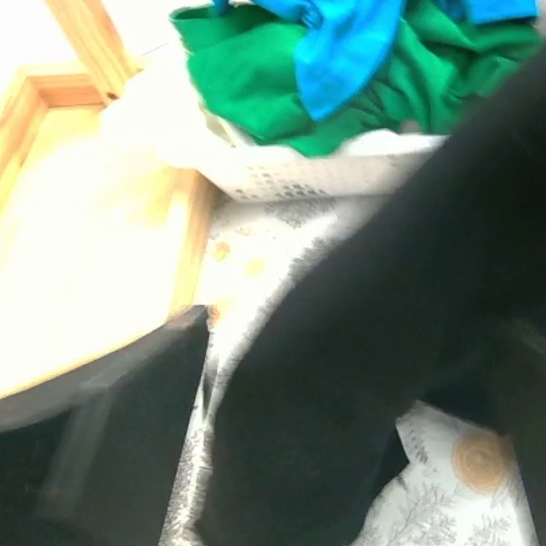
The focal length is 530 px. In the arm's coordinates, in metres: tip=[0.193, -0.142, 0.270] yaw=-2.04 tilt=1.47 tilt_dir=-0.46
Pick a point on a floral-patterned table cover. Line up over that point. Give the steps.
Floral-patterned table cover: at (450, 517)
Spot straight below the gripper: (347, 319)
Gap right in the picture: about 0.047 m
Gap up in the picture: about -0.016 m
Picture right, in the arm's axes = (cos(yaw), sin(yaw)) = (cos(-2.04), sin(-2.04)) = (-0.452, -0.892)
Picture up, in the arm's axes = (-sin(yaw), cos(yaw)) = (0.892, -0.452)
Move = gap right * picture right + gap up * picture up = 0.047 * (-0.452, -0.892) + (-0.016) * (0.892, -0.452) = (-0.036, -0.035) m
Goal = tip + move = (0.193, -0.142) + (-0.036, -0.035) = (0.157, -0.177) m
Length of the move = sqrt((-0.036)^2 + (-0.035)^2) = 0.050 m
Lined up to begin with (within 0.02 m)? 0.050 >= 0.02, so no
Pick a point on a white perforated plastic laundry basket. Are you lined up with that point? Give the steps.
White perforated plastic laundry basket: at (157, 115)
Spot straight below the gripper: (347, 319)
Gap right in the picture: about -0.167 m
Gap up in the picture: about 0.256 m
Picture right, in the arm's axes = (cos(yaw), sin(yaw)) = (cos(-2.04), sin(-2.04)) = (-0.452, -0.892)
Picture up, in the arm's axes = (-sin(yaw), cos(yaw)) = (0.892, -0.452)
Move = gap right * picture right + gap up * picture up = -0.167 * (-0.452, -0.892) + 0.256 * (0.892, -0.452) = (0.304, 0.033) m
Goal = tip + move = (0.193, -0.142) + (0.304, 0.033) = (0.497, -0.109) m
Length of the move = sqrt(0.304^2 + 0.033^2) = 0.306 m
Lined up (within 0.02 m)? 0.306 >= 0.02, so no
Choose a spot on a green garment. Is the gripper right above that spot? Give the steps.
Green garment: at (445, 62)
Spot straight below the gripper: (347, 319)
Gap right in the picture: about 0.058 m
Gap up in the picture: about 0.264 m
Picture right, in the arm's axes = (cos(yaw), sin(yaw)) = (cos(-2.04), sin(-2.04)) = (-0.452, -0.892)
Picture up, in the arm's axes = (-sin(yaw), cos(yaw)) = (0.892, -0.452)
Move = gap right * picture right + gap up * picture up = 0.058 * (-0.452, -0.892) + 0.264 * (0.892, -0.452) = (0.209, -0.171) m
Goal = tip + move = (0.193, -0.142) + (0.209, -0.171) = (0.402, -0.313) m
Length of the move = sqrt(0.209^2 + (-0.171)^2) = 0.270 m
Lined up (within 0.02 m)? 0.270 >= 0.02, so no
